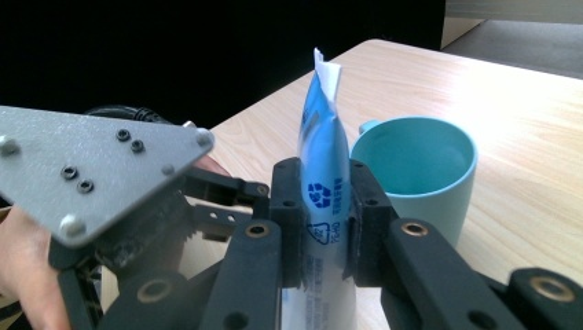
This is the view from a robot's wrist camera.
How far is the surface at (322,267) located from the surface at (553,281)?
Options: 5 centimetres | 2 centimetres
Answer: 5 centimetres
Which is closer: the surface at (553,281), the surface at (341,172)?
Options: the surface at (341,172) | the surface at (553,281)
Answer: the surface at (553,281)
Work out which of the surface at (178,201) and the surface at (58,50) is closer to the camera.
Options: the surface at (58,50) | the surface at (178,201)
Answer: the surface at (178,201)
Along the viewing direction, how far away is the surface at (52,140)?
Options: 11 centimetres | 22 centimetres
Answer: 11 centimetres
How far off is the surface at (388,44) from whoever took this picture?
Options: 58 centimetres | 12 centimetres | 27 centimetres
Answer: 58 centimetres
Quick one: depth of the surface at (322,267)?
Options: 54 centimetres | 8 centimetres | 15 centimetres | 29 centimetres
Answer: 8 centimetres
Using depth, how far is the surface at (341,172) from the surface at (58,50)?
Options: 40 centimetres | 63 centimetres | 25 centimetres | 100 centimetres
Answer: 100 centimetres
